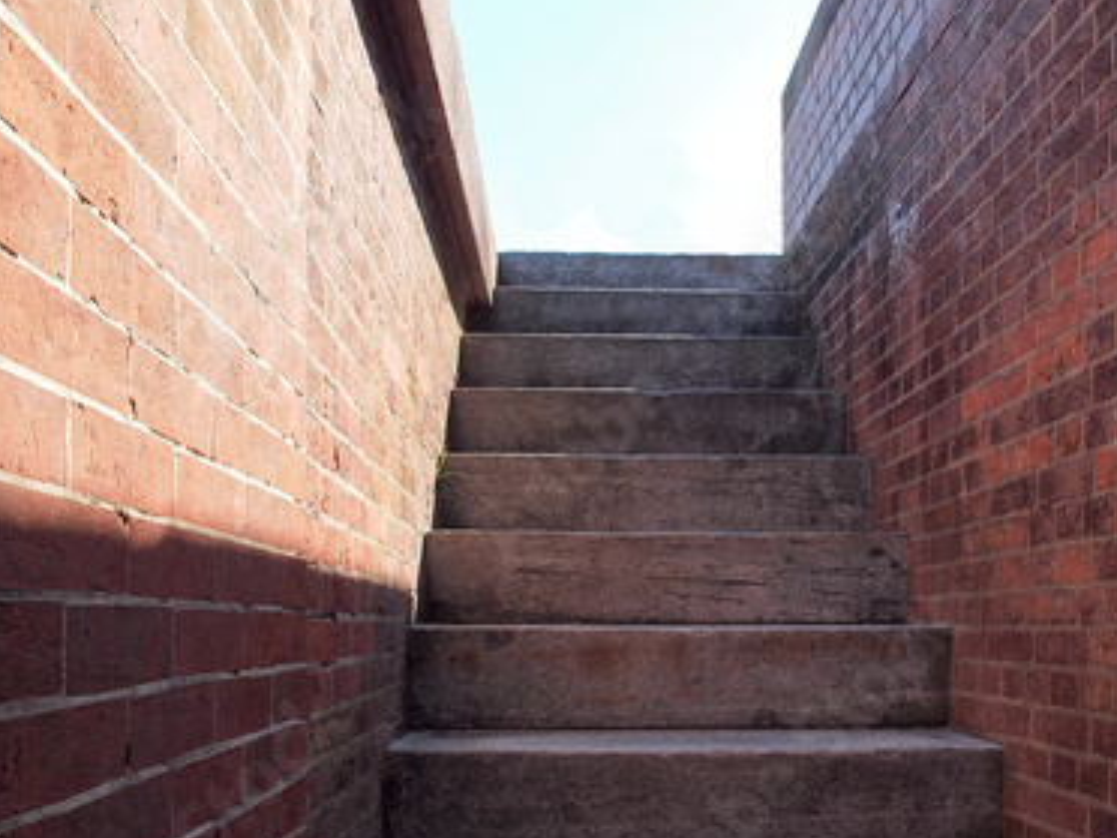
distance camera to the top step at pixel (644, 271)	3.38 m.
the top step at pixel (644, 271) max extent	0.80 m.
